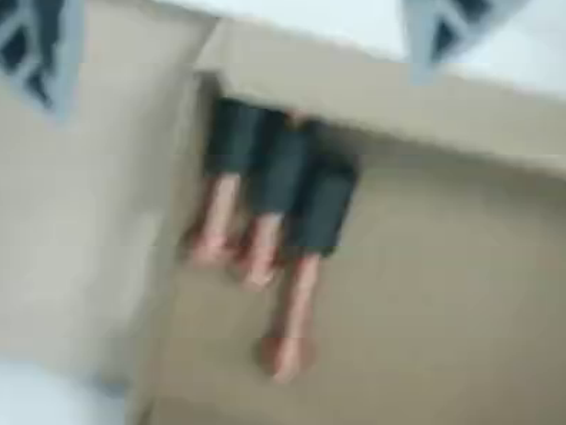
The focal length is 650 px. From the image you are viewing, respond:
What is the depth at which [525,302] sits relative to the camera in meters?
0.339

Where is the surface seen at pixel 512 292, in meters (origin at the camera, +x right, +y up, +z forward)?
(0.116, -0.040, 0.338)

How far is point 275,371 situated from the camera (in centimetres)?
35.4

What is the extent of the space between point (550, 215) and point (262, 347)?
0.165m

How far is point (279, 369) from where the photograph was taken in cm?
35.3

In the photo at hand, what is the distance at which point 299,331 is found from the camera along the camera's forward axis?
0.350 metres

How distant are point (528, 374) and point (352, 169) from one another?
0.146 m

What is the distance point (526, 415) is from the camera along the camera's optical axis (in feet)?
1.195

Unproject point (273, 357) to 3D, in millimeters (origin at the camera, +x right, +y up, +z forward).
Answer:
(-5, -78, 356)

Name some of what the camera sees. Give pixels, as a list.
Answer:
- brown cardboard box (476, 288)

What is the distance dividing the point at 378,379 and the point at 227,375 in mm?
86

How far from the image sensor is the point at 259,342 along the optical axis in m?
0.370

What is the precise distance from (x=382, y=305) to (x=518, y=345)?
0.238 feet

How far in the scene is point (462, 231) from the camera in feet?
1.079

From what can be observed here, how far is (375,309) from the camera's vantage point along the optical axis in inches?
13.86
